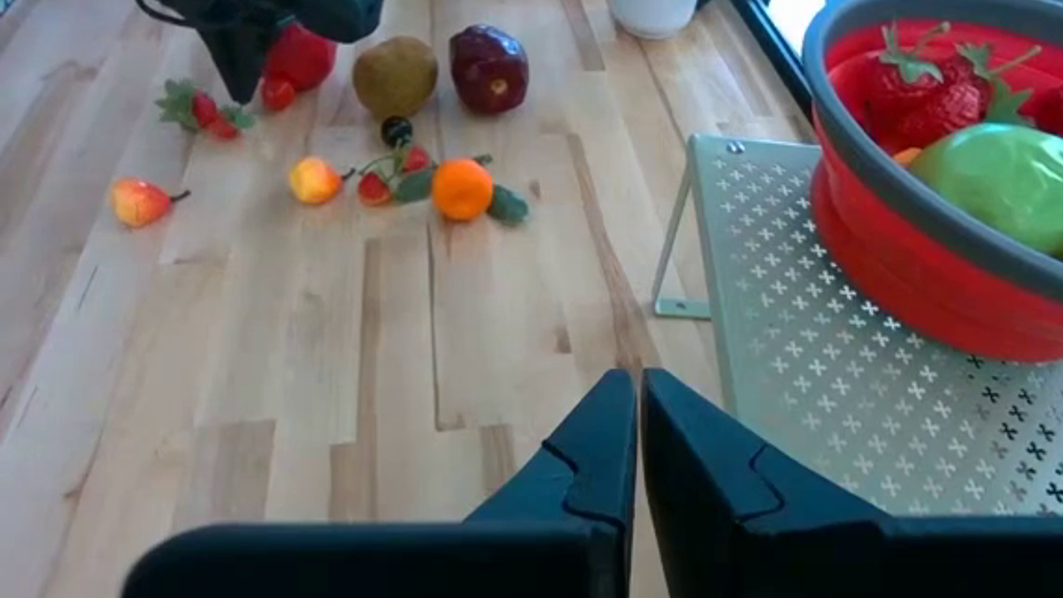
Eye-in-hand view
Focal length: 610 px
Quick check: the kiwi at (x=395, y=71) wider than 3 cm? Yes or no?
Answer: Yes
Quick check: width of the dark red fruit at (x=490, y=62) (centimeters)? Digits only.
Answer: 6.3
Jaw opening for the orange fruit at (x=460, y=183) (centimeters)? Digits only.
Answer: 4.2
